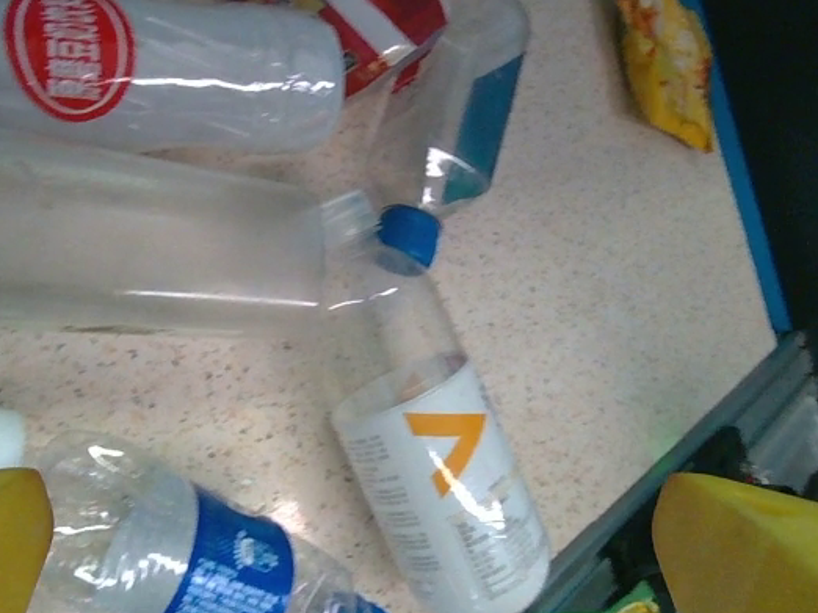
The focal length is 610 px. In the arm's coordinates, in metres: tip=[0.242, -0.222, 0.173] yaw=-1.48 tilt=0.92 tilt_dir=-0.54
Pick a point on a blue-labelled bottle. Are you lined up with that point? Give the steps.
Blue-labelled bottle: at (177, 573)
Spot straight below the gripper: (112, 460)
Error right in the image: about 0.015 m
Error up in the image: about -0.032 m
Image right, in the arm's axes = (cos(yaw), sin(yaw)) = (cos(-1.48), sin(-1.48)) = (0.091, -0.996)
Image up, in the arm's axes = (-sin(yaw), cos(yaw)) = (0.996, 0.091)
Move = error right * image right + error up * image up = 0.015 * (0.091, -0.996) + (-0.032) * (0.996, 0.091) = (-0.031, -0.018) m
New position = tip + move = (0.242, -0.222) + (-0.031, -0.018) = (0.211, -0.240) m
Distance to move = sqrt((-0.031)^2 + (-0.018)^2) = 0.036 m
Lined up (within 0.02 m)? 0.036 >= 0.02, so no
